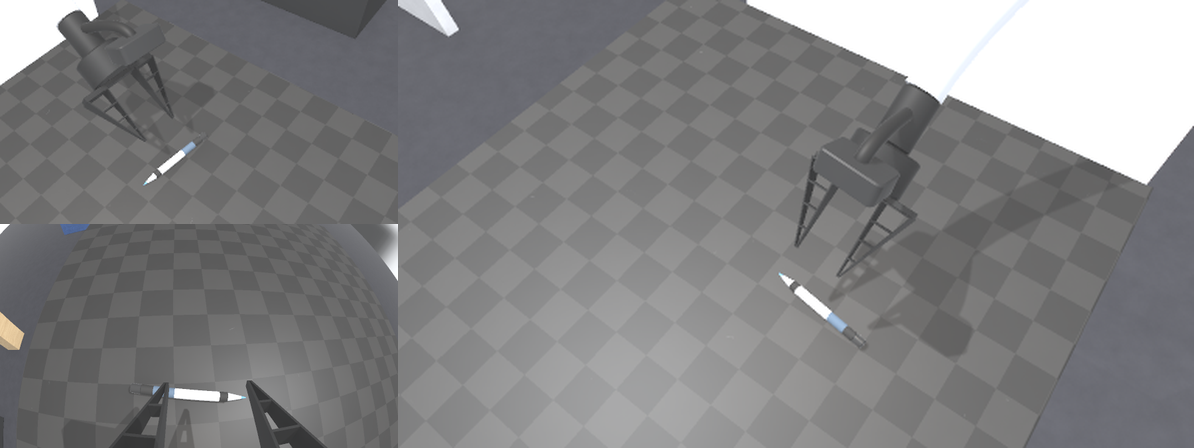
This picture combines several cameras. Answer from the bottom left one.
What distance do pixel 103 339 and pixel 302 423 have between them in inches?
10.66

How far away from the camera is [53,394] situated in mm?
172

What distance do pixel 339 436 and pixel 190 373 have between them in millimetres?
224

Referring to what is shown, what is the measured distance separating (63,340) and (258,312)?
28.0 cm

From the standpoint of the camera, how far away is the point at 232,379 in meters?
0.204

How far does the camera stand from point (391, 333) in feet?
0.899

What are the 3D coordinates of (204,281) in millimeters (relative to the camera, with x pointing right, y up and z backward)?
(9, 84, -273)

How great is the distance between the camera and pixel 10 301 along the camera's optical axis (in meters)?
1.142

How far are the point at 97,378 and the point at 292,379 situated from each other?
0.788 feet

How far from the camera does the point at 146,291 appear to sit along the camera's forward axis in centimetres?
25.6

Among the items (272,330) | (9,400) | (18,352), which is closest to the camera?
(272,330)

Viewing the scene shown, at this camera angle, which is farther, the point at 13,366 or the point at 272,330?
the point at 13,366

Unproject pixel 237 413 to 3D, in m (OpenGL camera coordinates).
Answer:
(0.043, -0.084, -0.186)

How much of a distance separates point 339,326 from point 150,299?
31.9 centimetres

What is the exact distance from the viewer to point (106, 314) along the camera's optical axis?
9.15 inches

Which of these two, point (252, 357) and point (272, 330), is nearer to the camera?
point (252, 357)

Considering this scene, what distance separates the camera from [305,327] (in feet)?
0.818

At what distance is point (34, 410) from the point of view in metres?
0.157

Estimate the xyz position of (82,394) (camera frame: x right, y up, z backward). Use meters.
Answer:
(-0.136, -0.068, -0.179)

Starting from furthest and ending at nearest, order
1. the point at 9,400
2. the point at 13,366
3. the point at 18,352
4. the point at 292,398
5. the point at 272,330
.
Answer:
1. the point at 18,352
2. the point at 13,366
3. the point at 9,400
4. the point at 272,330
5. the point at 292,398

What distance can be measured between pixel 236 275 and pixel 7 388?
1.638 meters

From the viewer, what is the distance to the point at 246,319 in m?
0.246
